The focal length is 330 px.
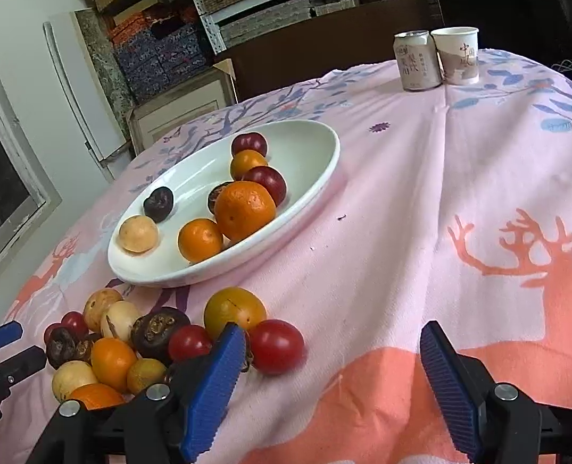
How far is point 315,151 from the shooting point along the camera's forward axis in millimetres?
321

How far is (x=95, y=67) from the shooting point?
133.1 cm

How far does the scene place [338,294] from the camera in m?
0.193

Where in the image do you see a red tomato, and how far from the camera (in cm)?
(275, 345), 15.4 cm

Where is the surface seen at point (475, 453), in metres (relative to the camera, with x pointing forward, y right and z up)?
(0.053, 0.042, -0.052)

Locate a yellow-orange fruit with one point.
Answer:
(235, 309)

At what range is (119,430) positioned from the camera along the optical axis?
67mm

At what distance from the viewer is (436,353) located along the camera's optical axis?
0.304 feet

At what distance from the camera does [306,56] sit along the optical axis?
1.157 meters

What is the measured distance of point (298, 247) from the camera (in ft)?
0.780

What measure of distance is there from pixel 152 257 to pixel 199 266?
120mm

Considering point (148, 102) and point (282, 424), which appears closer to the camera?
point (282, 424)

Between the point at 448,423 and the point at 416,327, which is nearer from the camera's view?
the point at 448,423

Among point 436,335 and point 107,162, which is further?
point 107,162

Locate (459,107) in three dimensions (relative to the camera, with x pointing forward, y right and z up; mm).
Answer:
(332, 202, 153)

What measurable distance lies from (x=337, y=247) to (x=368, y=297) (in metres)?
0.057

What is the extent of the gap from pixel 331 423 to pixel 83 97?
5.694ft

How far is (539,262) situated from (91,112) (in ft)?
5.792

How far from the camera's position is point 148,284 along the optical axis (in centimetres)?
23.3
